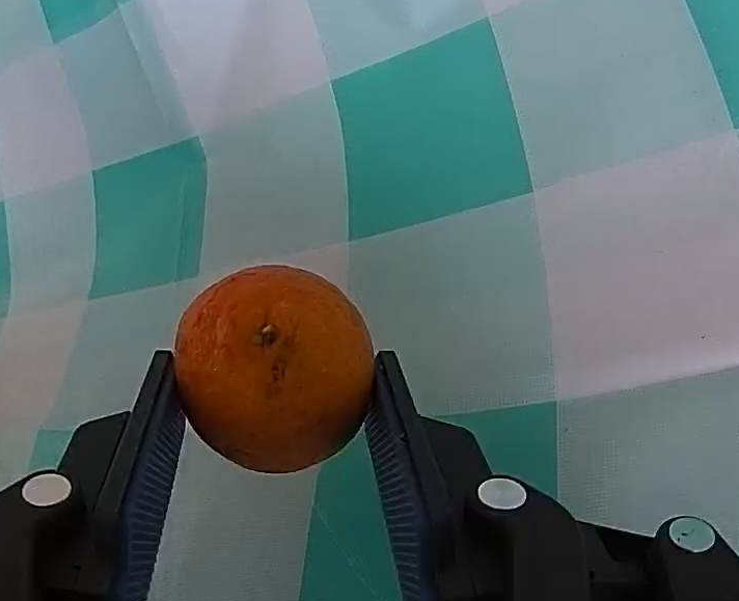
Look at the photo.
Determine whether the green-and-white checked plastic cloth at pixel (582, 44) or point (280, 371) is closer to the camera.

Point (280, 371)

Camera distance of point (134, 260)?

23.2 centimetres

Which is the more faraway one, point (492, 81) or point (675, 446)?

Point (492, 81)

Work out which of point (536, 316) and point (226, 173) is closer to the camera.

Point (536, 316)

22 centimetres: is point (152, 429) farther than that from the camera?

No

